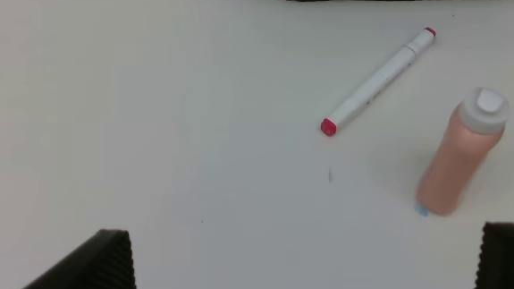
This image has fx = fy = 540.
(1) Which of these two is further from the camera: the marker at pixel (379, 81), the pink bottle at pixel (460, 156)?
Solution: Probably the marker.
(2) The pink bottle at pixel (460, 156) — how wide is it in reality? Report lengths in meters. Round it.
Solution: About 0.03 meters.
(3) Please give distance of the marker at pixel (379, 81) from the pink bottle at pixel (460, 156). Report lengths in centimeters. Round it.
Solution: About 13 centimeters apart.
